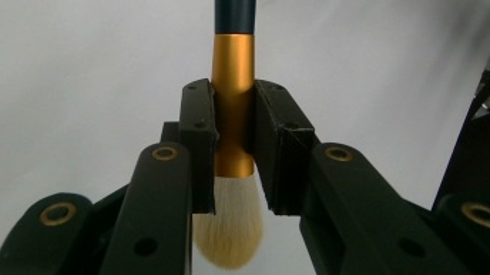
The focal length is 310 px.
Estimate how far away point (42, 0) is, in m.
0.19
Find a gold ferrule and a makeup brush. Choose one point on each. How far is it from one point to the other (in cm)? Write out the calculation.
Gold ferrule: pixel (232, 77), depth ~ 8.5 cm
Makeup brush: pixel (228, 232), depth ~ 9.1 cm
Offset across the image ~ 4.5 cm
Depth offset = 9.1 - 8.5 = 0.6 cm
Straight-line distance = sqrt(offset across the image**2 + depth offset**2) = sqrt(4.5**2 + 0.6**2) = 4.5 cm
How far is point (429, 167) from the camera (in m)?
0.25
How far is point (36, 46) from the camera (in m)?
0.19
